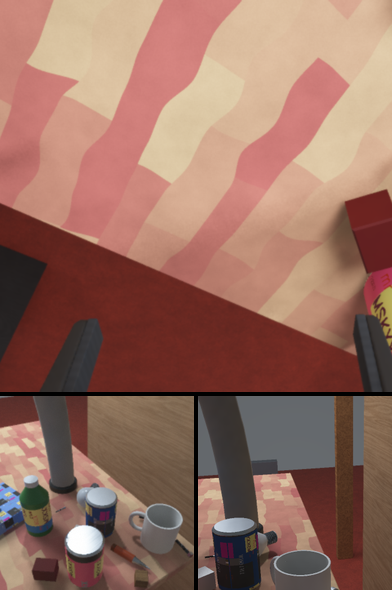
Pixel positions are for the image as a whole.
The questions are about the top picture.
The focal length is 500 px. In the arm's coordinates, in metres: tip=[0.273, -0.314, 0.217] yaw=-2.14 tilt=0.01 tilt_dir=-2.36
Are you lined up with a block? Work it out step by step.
Block: pixel (376, 231)
Spot straight below the gripper: (241, 40)
Error right in the picture ≈ 0.088 m
Error up in the picture ≈ -0.123 m
Picture right, in the arm's axes = (cos(yaw), sin(yaw)) = (cos(-2.14), sin(-2.14)) = (-0.539, -0.842)
Picture up, in the arm's axes = (-sin(yaw), cos(yaw)) = (0.842, -0.539)
Move = error right × picture right + error up × picture up = 0.088 × (-0.539, -0.842) + (-0.123) × (0.842, -0.539) = (-0.151, -0.008) m
New position = tip + move = (0.273, -0.314) + (-0.151, -0.008) = (0.122, -0.322) m
Distance to move = √((-0.151)² + (-0.008)²) = 0.151 m
Lined up (within 0.02 m)? 0.151 ≥ 0.02, so no
